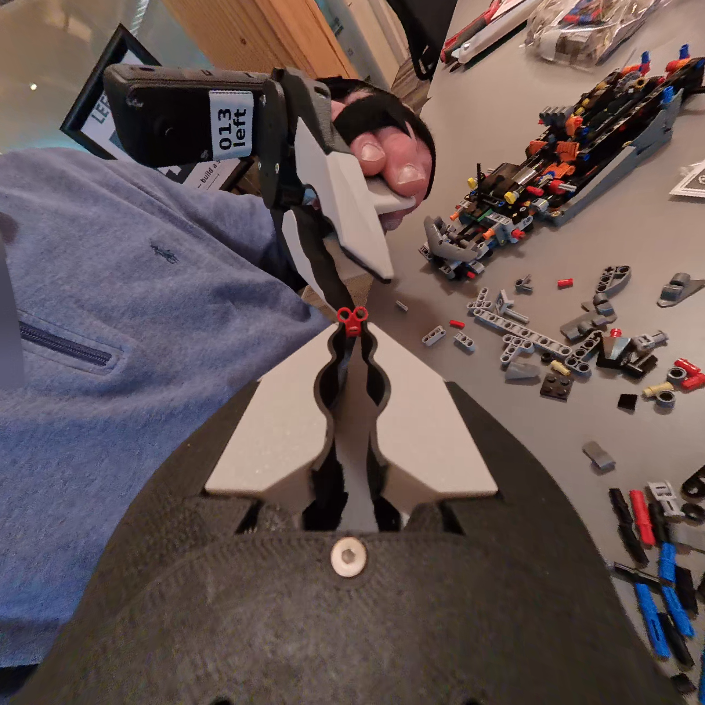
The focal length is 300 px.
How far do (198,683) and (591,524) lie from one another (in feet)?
0.656

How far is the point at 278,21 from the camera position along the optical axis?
1.729 ft

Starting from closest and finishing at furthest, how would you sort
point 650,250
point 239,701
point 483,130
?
point 239,701 → point 650,250 → point 483,130

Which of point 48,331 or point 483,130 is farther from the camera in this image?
point 483,130

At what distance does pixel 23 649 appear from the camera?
17.4cm

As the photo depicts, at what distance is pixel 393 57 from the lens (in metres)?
4.004

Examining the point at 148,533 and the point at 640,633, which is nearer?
the point at 148,533

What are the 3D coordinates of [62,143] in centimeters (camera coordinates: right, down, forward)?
(-268.7, -193.5, 274.2)

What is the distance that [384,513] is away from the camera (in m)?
0.235

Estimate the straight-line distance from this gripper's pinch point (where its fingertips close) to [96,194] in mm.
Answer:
313

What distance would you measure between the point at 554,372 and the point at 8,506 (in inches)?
14.22

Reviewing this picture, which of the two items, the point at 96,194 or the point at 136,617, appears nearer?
the point at 136,617

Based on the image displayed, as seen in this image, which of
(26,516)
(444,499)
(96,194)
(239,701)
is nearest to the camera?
(239,701)

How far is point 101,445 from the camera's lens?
0.207m

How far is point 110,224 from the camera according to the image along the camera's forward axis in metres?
0.277

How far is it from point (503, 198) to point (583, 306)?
0.131m

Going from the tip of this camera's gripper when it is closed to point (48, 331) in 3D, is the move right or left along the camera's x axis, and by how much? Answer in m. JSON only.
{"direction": "left", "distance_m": 0.222}

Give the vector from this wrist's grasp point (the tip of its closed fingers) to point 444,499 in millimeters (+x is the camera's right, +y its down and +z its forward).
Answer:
(19, 46, -90)

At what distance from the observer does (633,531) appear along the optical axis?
0.488ft

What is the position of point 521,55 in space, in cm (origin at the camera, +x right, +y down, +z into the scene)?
(27.0, -47.4, 47.3)

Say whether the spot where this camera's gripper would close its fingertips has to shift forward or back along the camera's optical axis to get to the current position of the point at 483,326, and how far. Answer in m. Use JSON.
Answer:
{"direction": "forward", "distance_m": 0.113}

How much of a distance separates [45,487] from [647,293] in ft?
1.354

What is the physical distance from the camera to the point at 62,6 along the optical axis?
2.682 meters

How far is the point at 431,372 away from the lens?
98mm

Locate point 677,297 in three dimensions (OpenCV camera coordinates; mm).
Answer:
(203, -34, 184)

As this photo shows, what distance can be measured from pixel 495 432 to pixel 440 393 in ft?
0.061

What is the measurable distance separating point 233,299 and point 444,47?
32.49 inches
